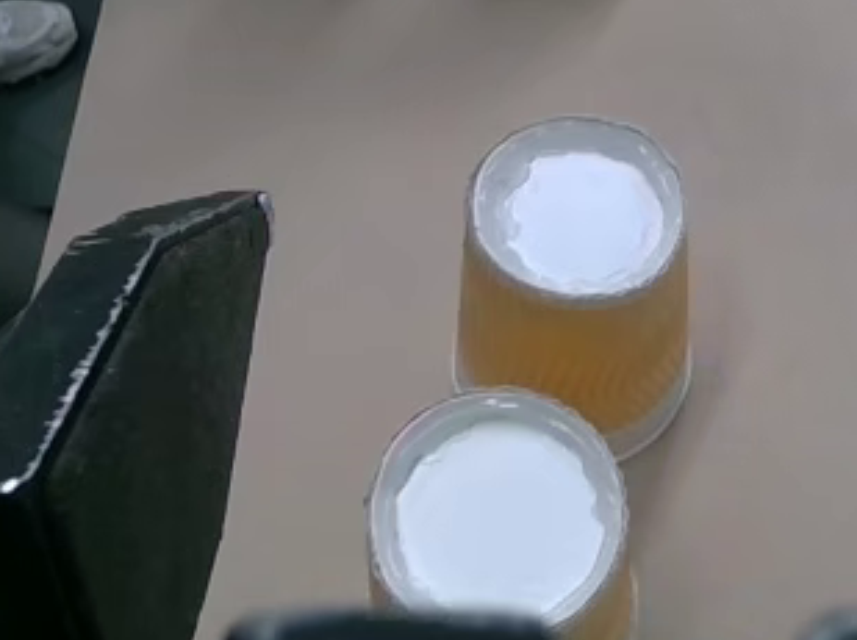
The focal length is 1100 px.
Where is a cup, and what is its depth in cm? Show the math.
Location: (575, 261)
Endpoints: (461, 288), (686, 288)
Apparent size = 686 - 461 = 225 px
Real size ≈ 5.2 cm
Depth = focal length · real size / apparent size = 1100 · 5.2 / 225 = 25.4 cm
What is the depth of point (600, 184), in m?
0.247
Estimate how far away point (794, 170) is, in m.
0.349
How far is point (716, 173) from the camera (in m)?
0.348
